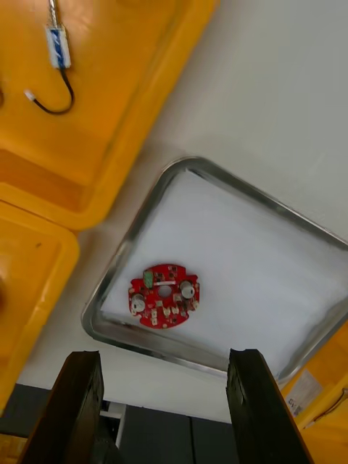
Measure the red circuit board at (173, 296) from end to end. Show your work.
Actual span ≈ 9.2 cm
Opposite edges: (128, 296), (199, 296)
Span in the image = 199 - 128 = 71 px
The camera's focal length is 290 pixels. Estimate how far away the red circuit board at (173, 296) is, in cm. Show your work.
Distance from the camera = focal length · actual span / span in the image = 290 · 9.2 / 71 = 37.6 cm
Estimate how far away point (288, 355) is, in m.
0.452
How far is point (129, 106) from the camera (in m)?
0.278
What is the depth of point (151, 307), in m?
0.365
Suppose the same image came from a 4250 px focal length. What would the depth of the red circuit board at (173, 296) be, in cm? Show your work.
Distance from the camera = focal length · actual span / span in the image = 4250 · 9.2 / 71 = 550.7 cm
